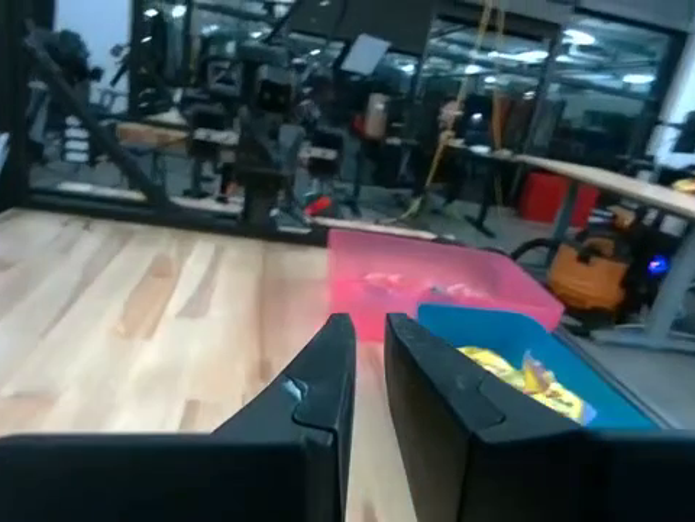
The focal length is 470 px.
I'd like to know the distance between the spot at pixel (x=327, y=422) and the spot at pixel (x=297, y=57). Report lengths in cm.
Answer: Straight line: 61.3 cm.
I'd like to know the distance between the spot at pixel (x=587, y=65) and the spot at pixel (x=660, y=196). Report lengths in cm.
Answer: Straight line: 226.1 cm.
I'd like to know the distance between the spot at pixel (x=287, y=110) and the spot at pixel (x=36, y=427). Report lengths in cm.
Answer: Straight line: 40.9 cm.
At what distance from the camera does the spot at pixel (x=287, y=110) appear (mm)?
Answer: It's 563 mm away.
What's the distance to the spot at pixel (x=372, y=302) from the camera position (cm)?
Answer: The camera is 48.8 cm from the spot at pixel (x=372, y=302).
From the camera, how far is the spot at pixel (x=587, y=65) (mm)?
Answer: About 4453 mm from the camera.
